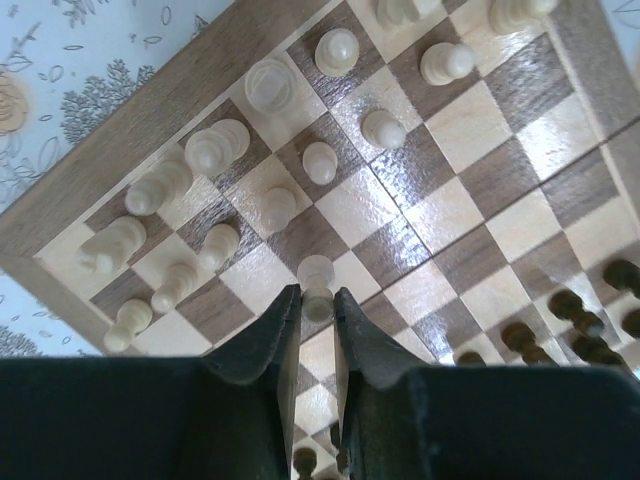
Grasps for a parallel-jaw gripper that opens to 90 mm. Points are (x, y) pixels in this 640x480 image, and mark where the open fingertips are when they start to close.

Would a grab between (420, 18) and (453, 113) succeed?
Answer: No

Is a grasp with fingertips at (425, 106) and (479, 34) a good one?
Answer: Yes

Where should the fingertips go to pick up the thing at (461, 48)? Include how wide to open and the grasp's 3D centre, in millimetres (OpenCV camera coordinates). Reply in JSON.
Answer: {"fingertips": [[423, 96], [470, 37]], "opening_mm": 28, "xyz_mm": [51, -72, 159]}

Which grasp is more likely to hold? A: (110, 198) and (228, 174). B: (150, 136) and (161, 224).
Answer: B

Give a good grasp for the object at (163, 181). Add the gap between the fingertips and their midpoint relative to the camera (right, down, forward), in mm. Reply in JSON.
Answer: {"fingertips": [[135, 174], [200, 185]], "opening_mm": 27, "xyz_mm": [-65, -27, 166]}

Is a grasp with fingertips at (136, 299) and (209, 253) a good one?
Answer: No

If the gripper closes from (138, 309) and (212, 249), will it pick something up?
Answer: No

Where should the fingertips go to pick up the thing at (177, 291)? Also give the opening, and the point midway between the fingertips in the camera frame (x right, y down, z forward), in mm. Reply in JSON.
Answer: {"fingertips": [[174, 310], [198, 262]], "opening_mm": 31, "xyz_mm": [-66, 21, 191]}

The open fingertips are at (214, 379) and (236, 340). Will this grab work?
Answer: No

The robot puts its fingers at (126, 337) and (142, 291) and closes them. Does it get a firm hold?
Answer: Yes

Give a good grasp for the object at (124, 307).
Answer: [[92, 306], [172, 324]]

